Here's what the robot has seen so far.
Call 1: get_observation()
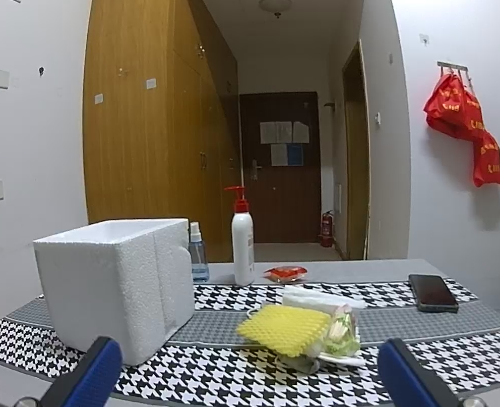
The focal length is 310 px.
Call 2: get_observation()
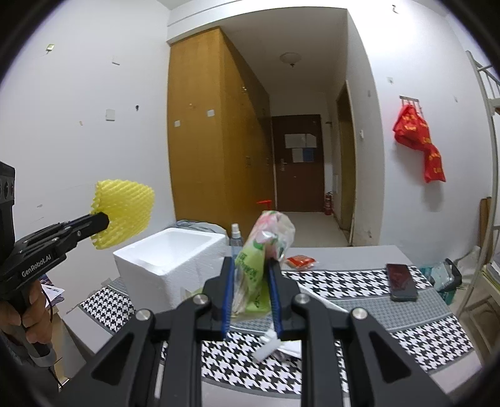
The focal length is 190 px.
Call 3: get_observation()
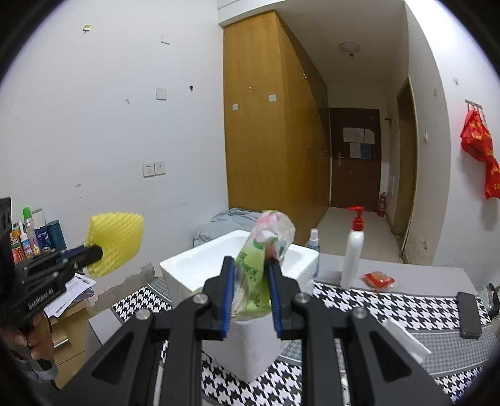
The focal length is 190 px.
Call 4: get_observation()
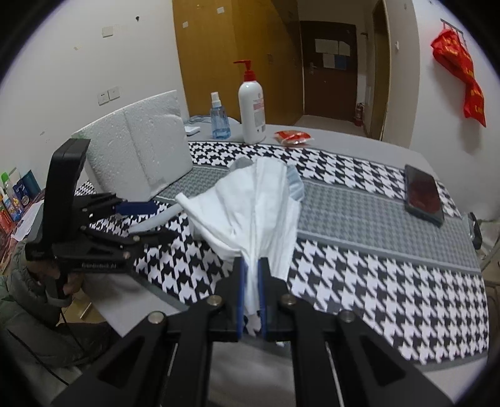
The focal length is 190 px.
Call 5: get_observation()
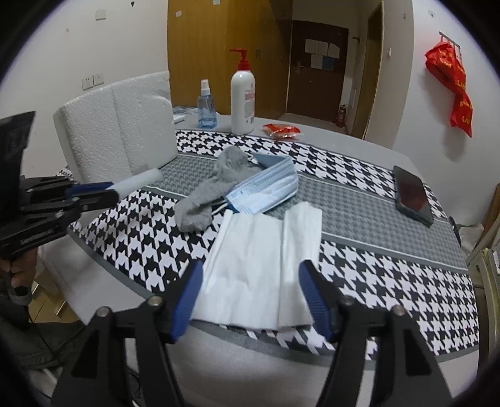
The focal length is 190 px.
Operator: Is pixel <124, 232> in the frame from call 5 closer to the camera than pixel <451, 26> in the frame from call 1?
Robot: Yes
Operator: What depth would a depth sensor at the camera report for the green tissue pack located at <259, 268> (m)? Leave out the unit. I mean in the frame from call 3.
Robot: 0.104
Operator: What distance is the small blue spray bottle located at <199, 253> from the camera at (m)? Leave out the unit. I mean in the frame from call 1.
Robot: 0.652
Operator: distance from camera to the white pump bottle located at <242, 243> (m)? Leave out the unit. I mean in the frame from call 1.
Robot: 0.604
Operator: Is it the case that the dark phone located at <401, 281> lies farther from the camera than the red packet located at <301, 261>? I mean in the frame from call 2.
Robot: No
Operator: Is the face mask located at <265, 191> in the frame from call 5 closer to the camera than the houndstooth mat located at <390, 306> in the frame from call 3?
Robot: Yes
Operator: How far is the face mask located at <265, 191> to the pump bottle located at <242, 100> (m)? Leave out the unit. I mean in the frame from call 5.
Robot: 0.241
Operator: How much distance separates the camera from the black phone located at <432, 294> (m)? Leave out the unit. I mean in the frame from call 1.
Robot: 0.472
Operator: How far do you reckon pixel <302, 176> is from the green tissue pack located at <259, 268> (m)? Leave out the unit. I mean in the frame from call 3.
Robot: 1.881
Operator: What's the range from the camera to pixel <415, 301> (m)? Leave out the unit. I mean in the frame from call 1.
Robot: 0.479
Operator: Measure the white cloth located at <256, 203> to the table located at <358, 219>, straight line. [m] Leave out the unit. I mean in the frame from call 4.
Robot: 0.156
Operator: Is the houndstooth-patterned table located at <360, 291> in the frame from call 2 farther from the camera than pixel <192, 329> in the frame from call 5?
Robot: Yes
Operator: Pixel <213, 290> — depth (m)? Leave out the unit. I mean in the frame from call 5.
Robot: 0.146
